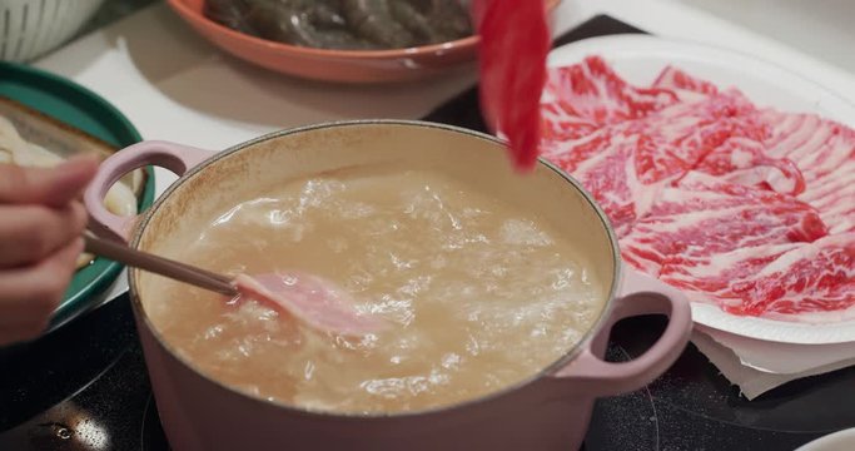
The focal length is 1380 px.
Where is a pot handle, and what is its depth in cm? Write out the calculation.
Location: (645, 363)
Edge pixels: (586, 390), (679, 291)
Apparent size = sqrt((679 - 586)**2 + (390 - 291)**2) = 136 px
True size ~ 6.0 cm
Depth = focal length * true size / apparent size = 1380 * 6.0 / 136 = 60.9 cm
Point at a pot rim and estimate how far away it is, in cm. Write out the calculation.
Location: (379, 416)
Edge pixels: (132, 269), (616, 292)
Apparent size = sqrt((616 - 132)**2 + (292 - 269)**2) = 485 px
True size ~ 21.3 cm
Depth = focal length * true size / apparent size = 1380 * 21.3 / 485 = 60.6 cm
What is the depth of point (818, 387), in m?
0.794
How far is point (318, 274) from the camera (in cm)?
73.0
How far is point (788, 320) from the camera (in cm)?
81.3
